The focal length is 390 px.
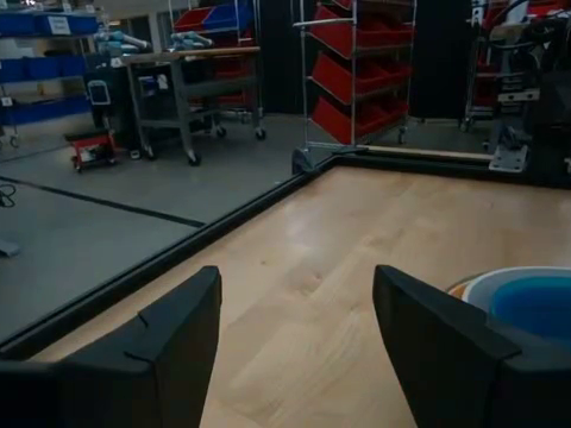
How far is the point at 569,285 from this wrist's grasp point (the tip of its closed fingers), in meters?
0.248

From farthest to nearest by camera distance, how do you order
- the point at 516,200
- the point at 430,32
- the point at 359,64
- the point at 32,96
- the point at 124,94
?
the point at 32,96 → the point at 430,32 → the point at 124,94 → the point at 359,64 → the point at 516,200

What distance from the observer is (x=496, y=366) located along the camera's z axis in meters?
0.062

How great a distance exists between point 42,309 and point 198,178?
1.405m

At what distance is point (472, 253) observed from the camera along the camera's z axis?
45.2 centimetres

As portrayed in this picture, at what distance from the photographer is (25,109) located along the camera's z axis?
3.662m

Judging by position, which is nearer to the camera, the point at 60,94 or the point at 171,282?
the point at 171,282

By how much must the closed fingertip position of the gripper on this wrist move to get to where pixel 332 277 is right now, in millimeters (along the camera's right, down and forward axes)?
(45, 48, 306)

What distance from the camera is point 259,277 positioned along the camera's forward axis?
1.394ft

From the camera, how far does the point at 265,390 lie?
28.0 cm

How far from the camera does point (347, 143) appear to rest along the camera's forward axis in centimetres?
264.7

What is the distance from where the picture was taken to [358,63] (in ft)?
8.363

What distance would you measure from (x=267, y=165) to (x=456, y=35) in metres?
1.887

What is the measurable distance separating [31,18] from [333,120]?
3117mm

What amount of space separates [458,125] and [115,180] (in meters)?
2.956

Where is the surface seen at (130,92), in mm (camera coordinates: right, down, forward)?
(-1191, -934, 2895)

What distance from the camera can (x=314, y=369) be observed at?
0.298 meters

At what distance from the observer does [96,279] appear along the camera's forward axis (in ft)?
5.172

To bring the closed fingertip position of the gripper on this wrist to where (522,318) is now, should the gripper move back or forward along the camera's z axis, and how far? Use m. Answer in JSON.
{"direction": "forward", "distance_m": 0.166}

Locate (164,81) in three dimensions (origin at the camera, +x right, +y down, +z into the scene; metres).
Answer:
(-0.945, -1.035, 2.965)

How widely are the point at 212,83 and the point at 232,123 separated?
3.727ft

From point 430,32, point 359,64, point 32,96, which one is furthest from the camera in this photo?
point 32,96

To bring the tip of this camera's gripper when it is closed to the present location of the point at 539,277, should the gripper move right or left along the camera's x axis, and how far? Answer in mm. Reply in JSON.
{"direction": "right", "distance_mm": 174}

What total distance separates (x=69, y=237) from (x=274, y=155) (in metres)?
1.631

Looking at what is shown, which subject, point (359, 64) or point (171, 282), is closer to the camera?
point (171, 282)

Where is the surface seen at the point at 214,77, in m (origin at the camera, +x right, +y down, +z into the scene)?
(-0.599, -1.146, 3.223)
